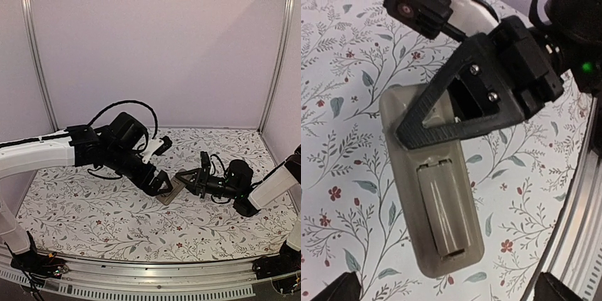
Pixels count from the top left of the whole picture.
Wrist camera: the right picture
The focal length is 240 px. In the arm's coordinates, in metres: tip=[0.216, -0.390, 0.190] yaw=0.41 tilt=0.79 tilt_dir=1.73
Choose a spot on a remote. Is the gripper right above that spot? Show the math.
Remote: at (437, 211)
Where the gripper would land: (424, 272)
Offset right in the image ≈ 0.005 m
Offset up in the image ≈ 0.039 m
Image right, in the arm's axes = (cos(yaw), sin(yaw)) = (cos(0.41), sin(0.41)) = (0.917, 0.399)
Image up, in the arm's axes = (-sin(yaw), cos(yaw)) = (-0.399, 0.917)
Move = offset right × image right + offset up × image up = 0.005 × (0.917, 0.399) + 0.039 × (-0.399, 0.917) = (-0.011, 0.038) m
Target = tip + move = (0.216, -0.390) + (-0.011, 0.038) = (0.205, -0.352) m
Length of the move = √((-0.011)² + 0.038²) = 0.040 m
Lined up (within 0.02 m)? 0.040 ≥ 0.02, so no
